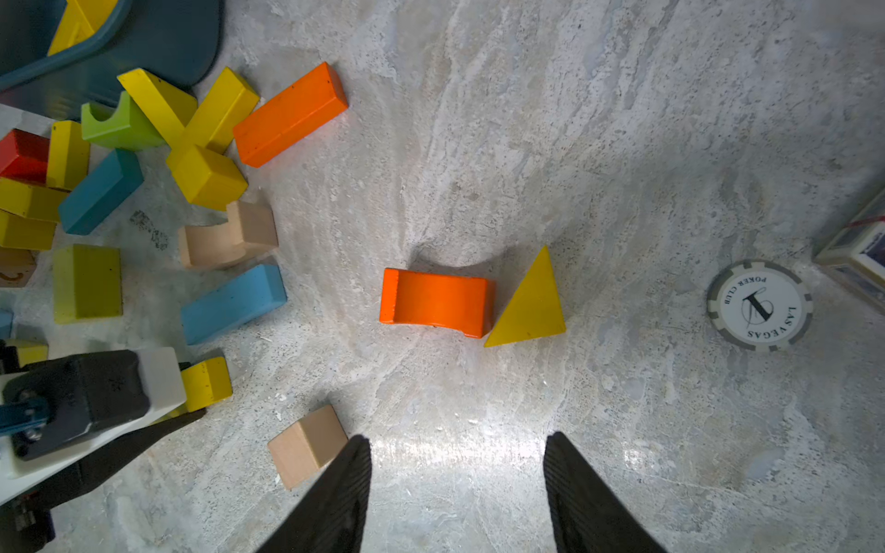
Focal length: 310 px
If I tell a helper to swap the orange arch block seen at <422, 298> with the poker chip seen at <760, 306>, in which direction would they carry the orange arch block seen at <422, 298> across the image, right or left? right
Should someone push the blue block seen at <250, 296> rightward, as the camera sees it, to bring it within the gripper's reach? yes
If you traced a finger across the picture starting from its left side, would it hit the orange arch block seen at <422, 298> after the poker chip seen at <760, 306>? no
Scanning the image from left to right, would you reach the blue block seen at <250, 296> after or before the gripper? before
